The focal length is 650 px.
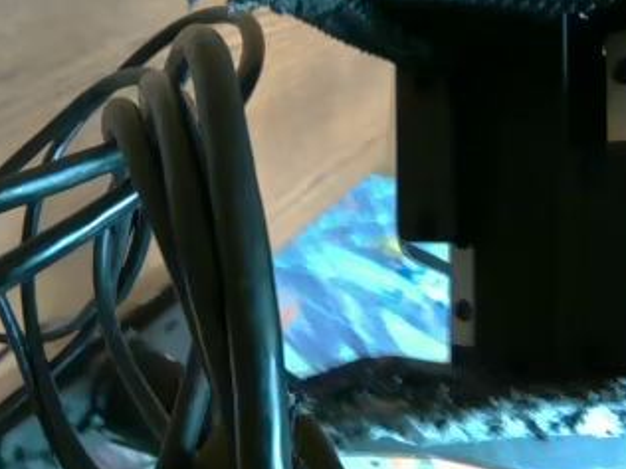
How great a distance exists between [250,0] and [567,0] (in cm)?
6.6

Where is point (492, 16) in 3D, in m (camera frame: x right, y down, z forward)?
(0.039, -0.048, 0.141)

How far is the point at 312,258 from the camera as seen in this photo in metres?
1.056

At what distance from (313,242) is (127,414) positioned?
2.124ft

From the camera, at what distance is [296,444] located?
0.080 m

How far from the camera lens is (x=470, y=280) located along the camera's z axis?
17.1cm

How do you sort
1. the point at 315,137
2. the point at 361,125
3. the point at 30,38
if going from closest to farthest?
the point at 30,38
the point at 315,137
the point at 361,125

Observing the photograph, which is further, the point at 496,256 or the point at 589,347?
the point at 496,256

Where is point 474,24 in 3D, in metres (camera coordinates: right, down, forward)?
(0.036, -0.047, 0.145)

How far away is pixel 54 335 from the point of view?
40.5 centimetres

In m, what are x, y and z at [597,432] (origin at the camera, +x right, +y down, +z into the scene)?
(0.053, 0.037, 0.124)

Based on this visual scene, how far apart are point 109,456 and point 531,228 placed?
0.353 meters

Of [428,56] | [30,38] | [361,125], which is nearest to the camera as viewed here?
[428,56]

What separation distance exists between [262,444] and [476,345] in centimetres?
11.1

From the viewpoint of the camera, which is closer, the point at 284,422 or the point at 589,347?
the point at 284,422

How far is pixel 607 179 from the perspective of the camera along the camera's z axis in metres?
0.139

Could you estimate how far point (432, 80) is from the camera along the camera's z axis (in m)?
0.171

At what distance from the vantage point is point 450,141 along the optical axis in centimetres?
16.8

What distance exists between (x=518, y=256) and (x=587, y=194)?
0.93 inches

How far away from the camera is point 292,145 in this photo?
0.650m

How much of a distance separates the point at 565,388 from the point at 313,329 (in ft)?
3.272

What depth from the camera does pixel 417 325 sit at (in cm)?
101.9

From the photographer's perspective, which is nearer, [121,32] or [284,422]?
[284,422]
